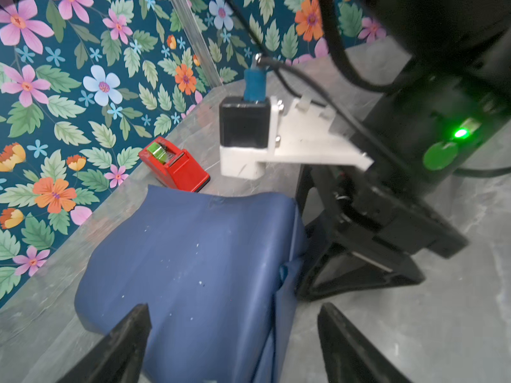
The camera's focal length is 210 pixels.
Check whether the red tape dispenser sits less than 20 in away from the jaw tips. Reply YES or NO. YES
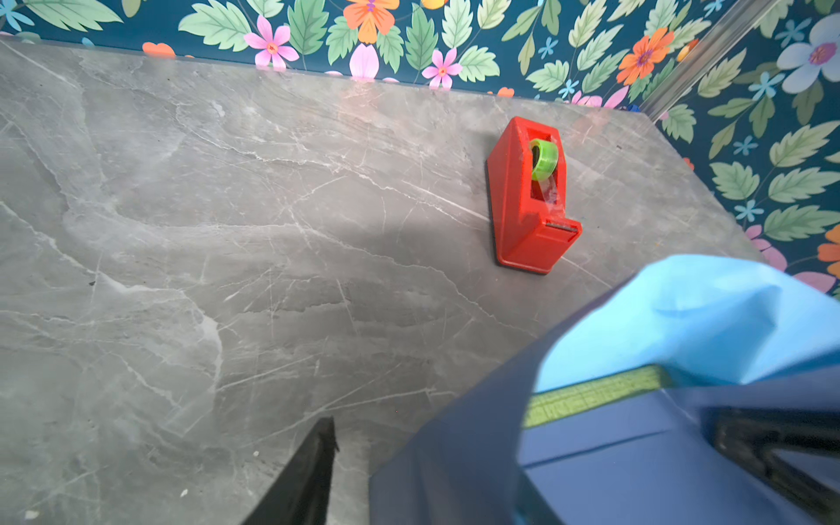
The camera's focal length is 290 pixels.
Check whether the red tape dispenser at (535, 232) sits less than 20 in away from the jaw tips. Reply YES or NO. YES
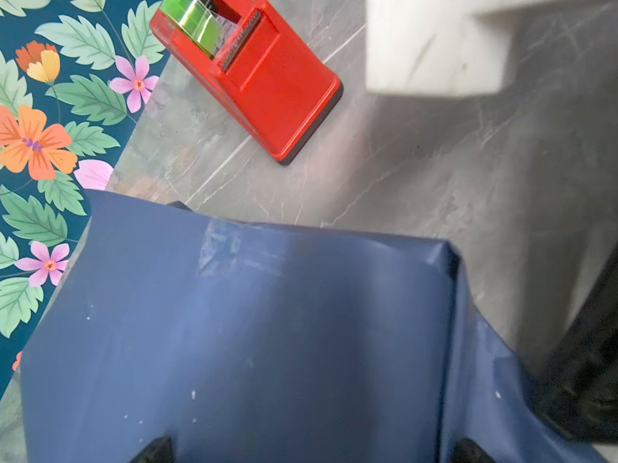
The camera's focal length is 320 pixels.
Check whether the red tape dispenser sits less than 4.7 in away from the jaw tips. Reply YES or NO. NO
